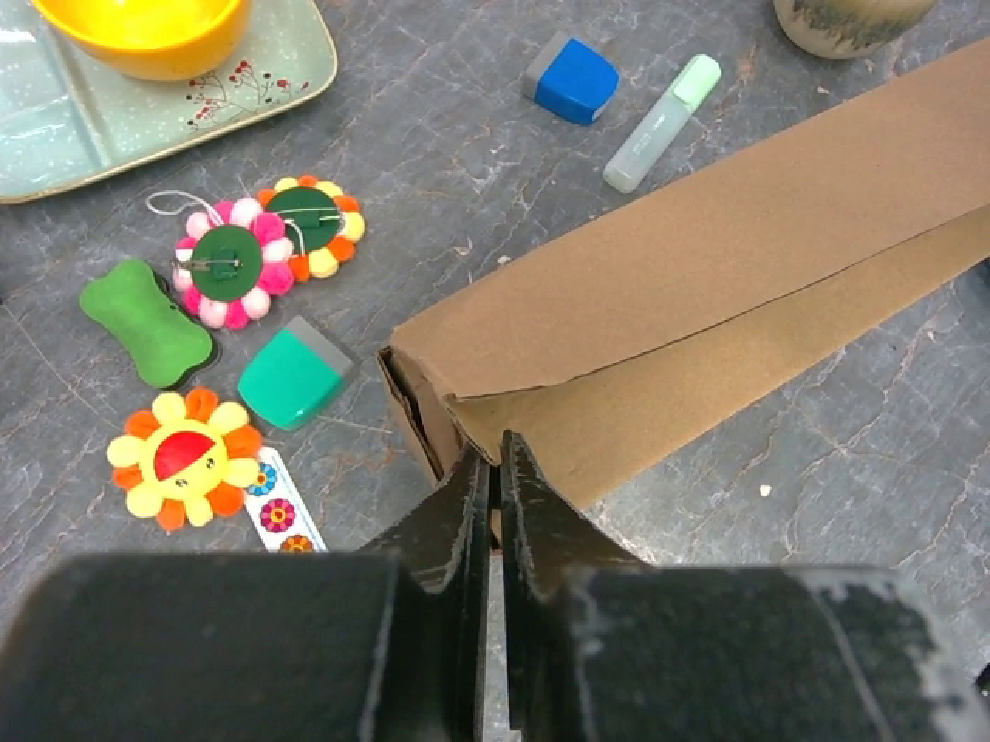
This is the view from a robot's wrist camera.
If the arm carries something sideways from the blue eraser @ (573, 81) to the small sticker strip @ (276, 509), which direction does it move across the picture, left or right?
left
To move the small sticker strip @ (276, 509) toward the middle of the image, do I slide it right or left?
right
